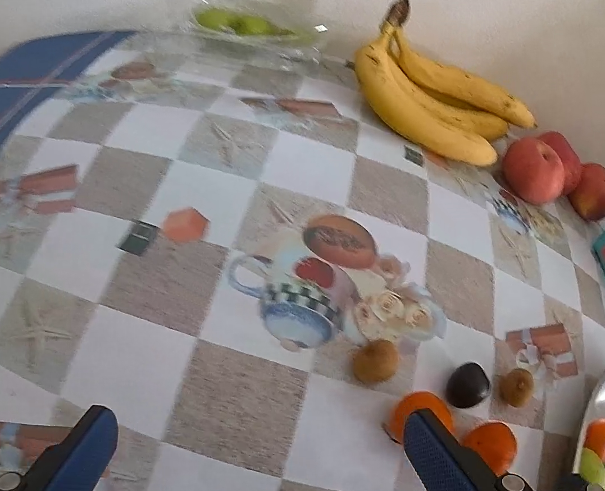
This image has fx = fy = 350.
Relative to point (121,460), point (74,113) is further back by 124 mm.
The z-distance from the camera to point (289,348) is 188 mm.
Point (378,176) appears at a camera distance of 276 mm.
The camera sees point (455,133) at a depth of 296 mm.
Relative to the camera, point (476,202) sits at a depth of 290 mm.
